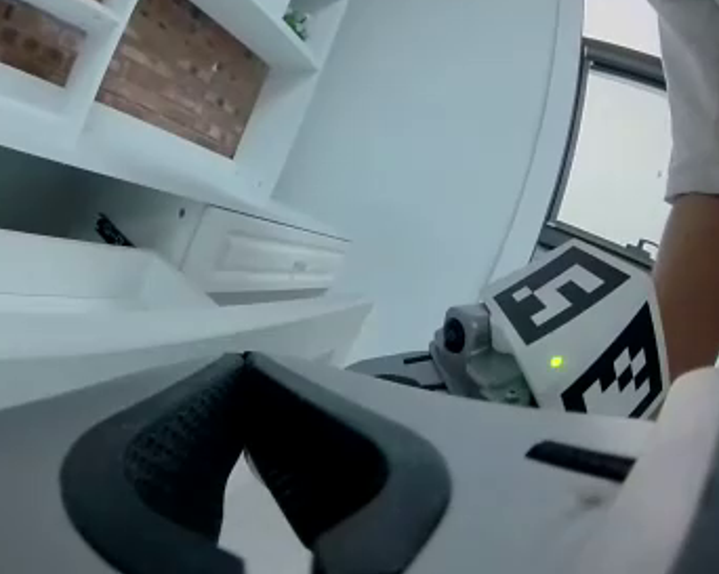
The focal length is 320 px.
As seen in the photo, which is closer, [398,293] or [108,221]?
[108,221]

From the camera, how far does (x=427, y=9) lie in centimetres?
114.3

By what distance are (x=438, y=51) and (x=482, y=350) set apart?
1.430 meters

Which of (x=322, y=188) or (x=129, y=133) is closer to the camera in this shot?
(x=129, y=133)

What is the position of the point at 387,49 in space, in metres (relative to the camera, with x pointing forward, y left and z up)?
(1.213, -0.198, 1.023)

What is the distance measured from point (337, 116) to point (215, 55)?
0.606 metres

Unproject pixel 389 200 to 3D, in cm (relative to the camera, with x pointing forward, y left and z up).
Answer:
(126.7, -12.9, 33.1)

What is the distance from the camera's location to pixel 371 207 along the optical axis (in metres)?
1.291

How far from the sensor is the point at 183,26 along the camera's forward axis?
696 mm

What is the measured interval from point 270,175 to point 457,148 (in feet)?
2.360

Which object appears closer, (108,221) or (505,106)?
(108,221)

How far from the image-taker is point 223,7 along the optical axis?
0.645m

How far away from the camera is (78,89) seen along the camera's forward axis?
0.404 meters

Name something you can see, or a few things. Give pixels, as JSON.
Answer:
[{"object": "open drawer box", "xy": [24, 270]}]

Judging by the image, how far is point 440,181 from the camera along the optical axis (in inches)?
47.64

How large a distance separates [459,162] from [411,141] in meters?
0.206

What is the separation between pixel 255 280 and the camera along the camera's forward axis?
0.610 metres

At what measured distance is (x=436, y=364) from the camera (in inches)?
7.40
